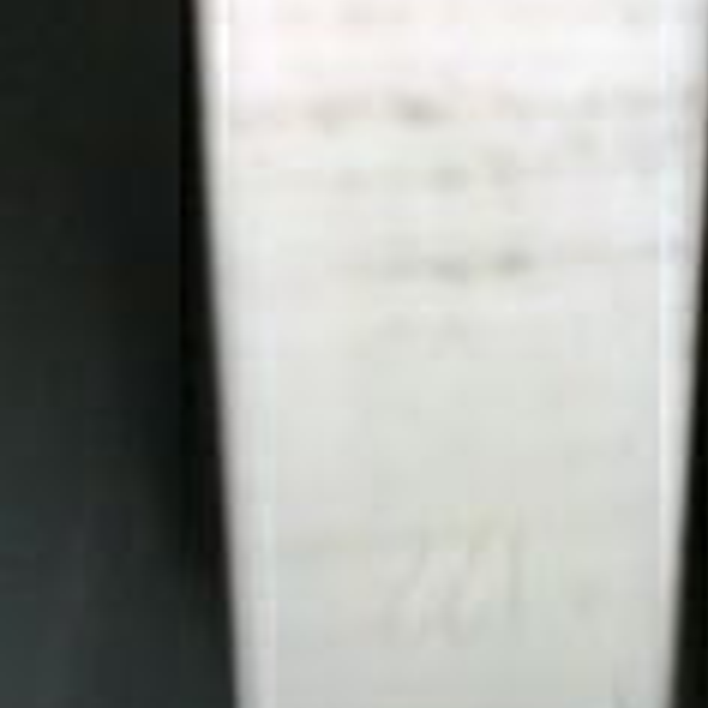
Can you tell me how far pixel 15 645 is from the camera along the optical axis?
92mm

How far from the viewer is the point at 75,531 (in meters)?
0.091

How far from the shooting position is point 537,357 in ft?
0.177

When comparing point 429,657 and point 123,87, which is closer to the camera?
point 429,657

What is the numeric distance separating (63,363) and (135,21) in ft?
0.062

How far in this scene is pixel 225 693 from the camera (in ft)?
0.324

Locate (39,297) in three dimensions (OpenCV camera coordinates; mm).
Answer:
(-28, -3, 85)

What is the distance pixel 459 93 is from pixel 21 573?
0.190ft

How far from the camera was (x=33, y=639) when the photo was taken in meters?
0.092

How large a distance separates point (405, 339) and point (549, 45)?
0.012 metres

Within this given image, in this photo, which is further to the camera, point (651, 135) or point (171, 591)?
point (171, 591)

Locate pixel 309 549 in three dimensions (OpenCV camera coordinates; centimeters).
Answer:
(-0.3, 0.6, 5.4)

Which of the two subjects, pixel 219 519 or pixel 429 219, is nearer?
pixel 429 219

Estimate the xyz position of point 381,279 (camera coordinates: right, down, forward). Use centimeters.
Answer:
(0.1, -0.2, 5.2)

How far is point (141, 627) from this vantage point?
0.095 m

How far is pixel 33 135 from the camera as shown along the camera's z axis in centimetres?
8.2

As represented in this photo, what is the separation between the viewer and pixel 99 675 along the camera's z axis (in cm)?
9.5

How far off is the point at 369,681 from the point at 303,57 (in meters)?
0.021

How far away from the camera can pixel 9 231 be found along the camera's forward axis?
3.27 inches

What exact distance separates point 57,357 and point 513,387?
4.8cm
